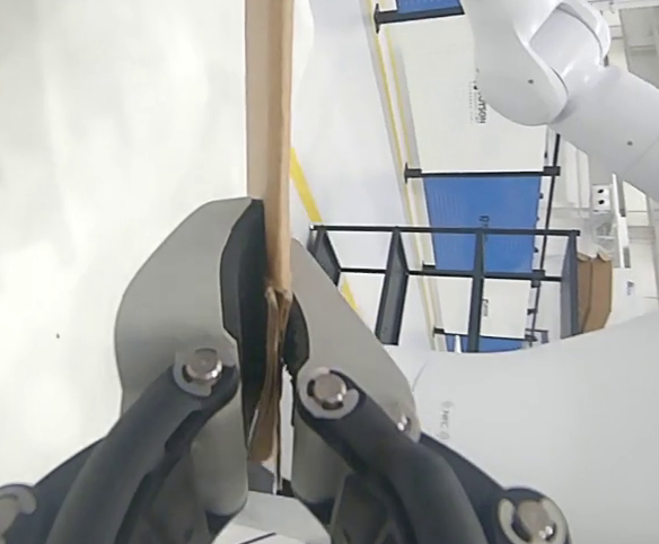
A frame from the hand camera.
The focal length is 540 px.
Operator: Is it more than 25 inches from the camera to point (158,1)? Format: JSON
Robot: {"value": false}
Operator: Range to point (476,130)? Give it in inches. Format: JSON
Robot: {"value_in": 152}
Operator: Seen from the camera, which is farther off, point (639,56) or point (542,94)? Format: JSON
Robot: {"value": "point (639,56)"}
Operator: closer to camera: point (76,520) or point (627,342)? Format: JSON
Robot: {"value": "point (76,520)"}
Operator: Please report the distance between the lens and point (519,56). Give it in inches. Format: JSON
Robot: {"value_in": 20}
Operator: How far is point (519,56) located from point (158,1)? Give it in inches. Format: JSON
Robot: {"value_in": 13}
